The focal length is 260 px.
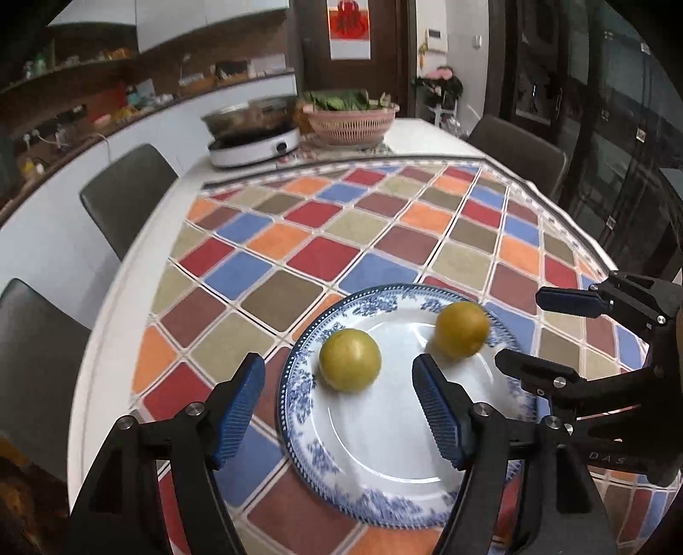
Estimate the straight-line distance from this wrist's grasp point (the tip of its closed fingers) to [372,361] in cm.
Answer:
6.4

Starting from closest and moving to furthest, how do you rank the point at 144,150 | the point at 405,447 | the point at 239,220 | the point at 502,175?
the point at 405,447 → the point at 239,220 → the point at 502,175 → the point at 144,150

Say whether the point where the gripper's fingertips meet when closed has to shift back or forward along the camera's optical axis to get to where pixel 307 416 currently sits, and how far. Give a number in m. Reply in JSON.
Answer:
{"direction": "forward", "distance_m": 0.051}

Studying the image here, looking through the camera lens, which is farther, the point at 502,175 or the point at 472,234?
the point at 502,175

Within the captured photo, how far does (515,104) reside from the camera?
115.3 centimetres

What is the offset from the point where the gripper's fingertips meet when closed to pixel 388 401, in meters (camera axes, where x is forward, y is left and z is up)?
(0.063, -0.040, -0.053)

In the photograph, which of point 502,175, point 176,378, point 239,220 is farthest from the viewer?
point 502,175

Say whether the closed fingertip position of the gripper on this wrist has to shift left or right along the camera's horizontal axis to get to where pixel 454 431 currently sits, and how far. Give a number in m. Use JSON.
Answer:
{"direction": "right", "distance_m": 0.037}

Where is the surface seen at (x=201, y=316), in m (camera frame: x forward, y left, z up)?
(0.263, 0.153, -0.030)

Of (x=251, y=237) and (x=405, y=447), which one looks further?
(x=251, y=237)

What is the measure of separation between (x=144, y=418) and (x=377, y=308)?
25.9 centimetres

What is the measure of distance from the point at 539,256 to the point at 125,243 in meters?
0.861

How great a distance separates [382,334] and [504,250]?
0.750ft

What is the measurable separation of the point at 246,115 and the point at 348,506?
667 mm

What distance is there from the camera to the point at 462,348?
18.9cm

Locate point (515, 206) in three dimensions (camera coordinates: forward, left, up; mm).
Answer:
(399, -335, 159)

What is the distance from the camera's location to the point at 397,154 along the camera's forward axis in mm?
566

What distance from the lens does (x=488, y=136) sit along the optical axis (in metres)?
0.620

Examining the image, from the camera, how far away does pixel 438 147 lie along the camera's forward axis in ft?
2.023

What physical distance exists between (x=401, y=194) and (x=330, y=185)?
0.128m

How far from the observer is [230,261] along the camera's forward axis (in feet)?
1.057

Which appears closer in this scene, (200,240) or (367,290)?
(367,290)

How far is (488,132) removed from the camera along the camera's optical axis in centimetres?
61.9

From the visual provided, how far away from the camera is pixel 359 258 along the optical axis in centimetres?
31.1

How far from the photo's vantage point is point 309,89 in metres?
1.643

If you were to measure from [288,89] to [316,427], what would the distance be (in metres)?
1.825

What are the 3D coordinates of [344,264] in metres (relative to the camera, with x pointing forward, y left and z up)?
(0.306, -0.007, 0.031)
